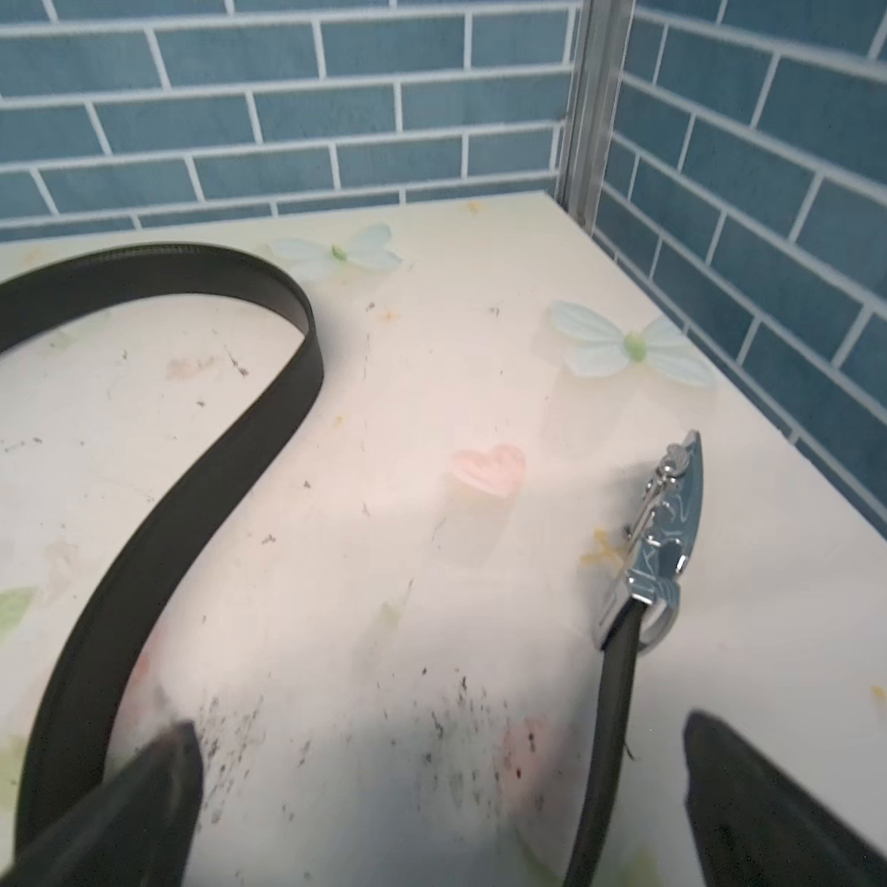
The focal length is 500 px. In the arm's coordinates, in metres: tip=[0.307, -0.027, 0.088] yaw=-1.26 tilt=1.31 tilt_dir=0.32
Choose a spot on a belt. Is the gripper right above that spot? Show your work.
Belt: at (133, 269)
Where the gripper would land: (434, 850)
Error right in the image ≈ -0.214 m
Error up in the image ≈ 0.309 m
Image right, in the arm's axes = (cos(yaw), sin(yaw)) = (cos(-1.26), sin(-1.26)) = (0.306, -0.952)
Image up, in the arm's axes = (-sin(yaw), cos(yaw)) = (0.952, 0.306)
Move = error right × image right + error up × image up = -0.214 × (0.306, -0.952) + 0.309 × (0.952, 0.306) = (0.229, 0.298) m
Target = tip + move = (0.307, -0.027) + (0.229, 0.298) = (0.536, 0.271) m
Distance to move = √(0.229² + 0.298²) = 0.376 m
Lined up (within 0.02 m)? 0.376 ≥ 0.02, so no
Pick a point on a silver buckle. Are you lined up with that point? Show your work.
Silver buckle: at (660, 530)
Where the gripper would land: (434, 850)
Error right in the image ≈ 0.089 m
Error up in the image ≈ 0.091 m
Image right, in the arm's axes = (cos(yaw), sin(yaw)) = (cos(-1.26), sin(-1.26)) = (0.306, -0.952)
Image up, in the arm's axes = (-sin(yaw), cos(yaw)) = (0.952, 0.306)
Move = error right × image right + error up × image up = 0.089 × (0.306, -0.952) + 0.091 × (0.952, 0.306) = (0.114, -0.057) m
Target = tip + move = (0.307, -0.027) + (0.114, -0.057) = (0.421, -0.084) m
Distance to move = √(0.114² + (-0.057)²) = 0.127 m
Lined up (within 0.02 m)? 0.127 ≥ 0.02, so no
